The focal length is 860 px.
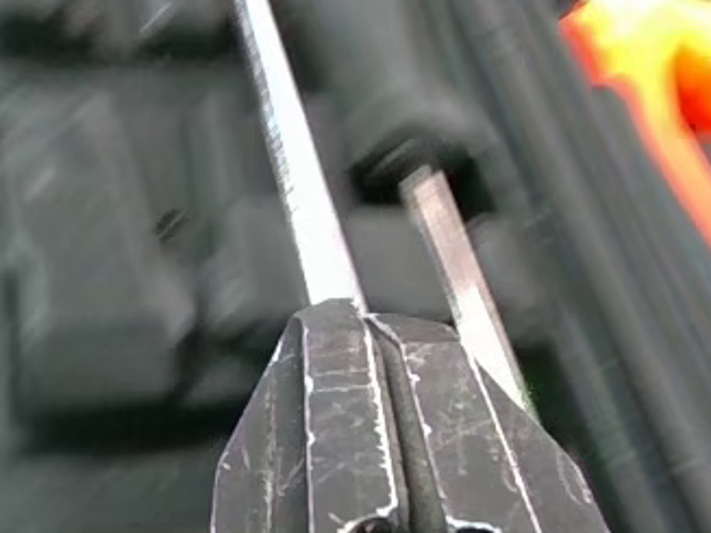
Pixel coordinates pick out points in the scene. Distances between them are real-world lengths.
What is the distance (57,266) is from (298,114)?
0.048m

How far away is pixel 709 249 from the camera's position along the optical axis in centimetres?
14.8

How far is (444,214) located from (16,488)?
7.6 centimetres

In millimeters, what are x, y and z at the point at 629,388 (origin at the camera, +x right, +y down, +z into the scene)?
(41, 18, 131)

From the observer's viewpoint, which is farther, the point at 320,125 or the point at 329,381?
the point at 320,125

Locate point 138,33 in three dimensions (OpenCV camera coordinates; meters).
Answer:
(-0.039, -0.041, 0.153)

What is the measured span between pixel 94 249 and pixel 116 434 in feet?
0.086

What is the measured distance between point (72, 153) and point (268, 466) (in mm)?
74

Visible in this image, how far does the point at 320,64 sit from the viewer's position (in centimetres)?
15.3

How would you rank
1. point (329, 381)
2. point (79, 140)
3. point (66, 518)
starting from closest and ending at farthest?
point (329, 381) → point (66, 518) → point (79, 140)

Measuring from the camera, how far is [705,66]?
0.175m

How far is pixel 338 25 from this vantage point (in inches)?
6.05

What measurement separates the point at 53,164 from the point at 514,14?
9.1 centimetres

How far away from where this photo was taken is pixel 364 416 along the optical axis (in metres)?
0.070

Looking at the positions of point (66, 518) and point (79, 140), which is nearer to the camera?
point (66, 518)

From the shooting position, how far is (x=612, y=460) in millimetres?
126

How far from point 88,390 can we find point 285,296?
0.098 ft

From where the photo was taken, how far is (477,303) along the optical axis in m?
0.128

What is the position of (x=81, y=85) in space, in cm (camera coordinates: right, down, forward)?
(-4.8, -3.1, 14.8)

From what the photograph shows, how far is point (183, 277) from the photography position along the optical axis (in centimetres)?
12.2

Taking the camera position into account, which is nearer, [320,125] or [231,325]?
[231,325]

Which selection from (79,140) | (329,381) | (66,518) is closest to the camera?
(329,381)

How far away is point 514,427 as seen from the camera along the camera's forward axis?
72 millimetres
